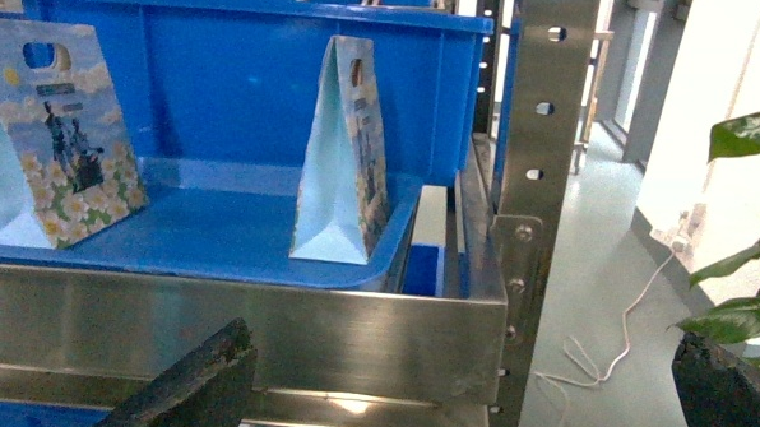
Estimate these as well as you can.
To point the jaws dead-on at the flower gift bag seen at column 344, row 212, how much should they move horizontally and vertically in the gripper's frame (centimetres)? 6.4 cm left, 10.0 cm down
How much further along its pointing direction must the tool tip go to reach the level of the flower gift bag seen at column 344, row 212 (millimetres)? 230 mm
